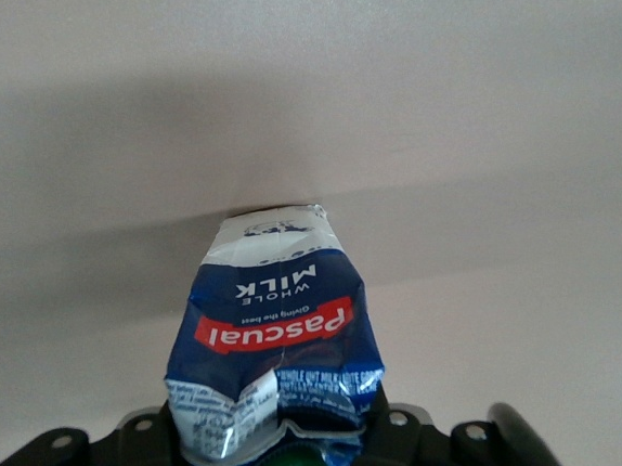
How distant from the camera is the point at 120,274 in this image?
0.30 metres

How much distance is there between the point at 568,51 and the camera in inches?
10.73

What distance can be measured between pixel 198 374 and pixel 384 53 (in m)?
0.22

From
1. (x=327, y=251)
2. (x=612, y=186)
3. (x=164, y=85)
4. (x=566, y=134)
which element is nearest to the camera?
(x=327, y=251)

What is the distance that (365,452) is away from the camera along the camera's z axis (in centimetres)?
9.5

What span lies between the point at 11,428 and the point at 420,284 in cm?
35.4

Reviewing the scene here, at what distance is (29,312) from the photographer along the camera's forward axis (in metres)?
0.30

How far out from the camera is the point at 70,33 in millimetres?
232

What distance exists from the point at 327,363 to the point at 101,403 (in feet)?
0.98

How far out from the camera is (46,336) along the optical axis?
31.0cm

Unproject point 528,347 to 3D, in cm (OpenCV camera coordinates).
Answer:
(19.7, 10.4, 38.0)

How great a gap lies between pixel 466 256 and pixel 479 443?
9.62 inches

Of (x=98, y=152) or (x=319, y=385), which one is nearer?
(x=319, y=385)

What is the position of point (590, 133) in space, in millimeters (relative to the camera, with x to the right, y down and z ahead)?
(202, -72, 300)

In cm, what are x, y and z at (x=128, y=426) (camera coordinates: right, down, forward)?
(-5.0, 5.3, 11.4)

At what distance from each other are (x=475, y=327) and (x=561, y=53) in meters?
0.22

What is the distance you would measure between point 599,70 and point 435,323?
220mm

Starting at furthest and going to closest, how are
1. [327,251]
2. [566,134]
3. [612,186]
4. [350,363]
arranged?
1. [612,186]
2. [566,134]
3. [327,251]
4. [350,363]

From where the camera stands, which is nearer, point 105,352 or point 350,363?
point 350,363

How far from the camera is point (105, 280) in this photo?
298mm

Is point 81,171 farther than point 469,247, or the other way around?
point 469,247

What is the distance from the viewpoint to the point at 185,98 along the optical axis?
255mm

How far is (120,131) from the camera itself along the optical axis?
10.15 inches
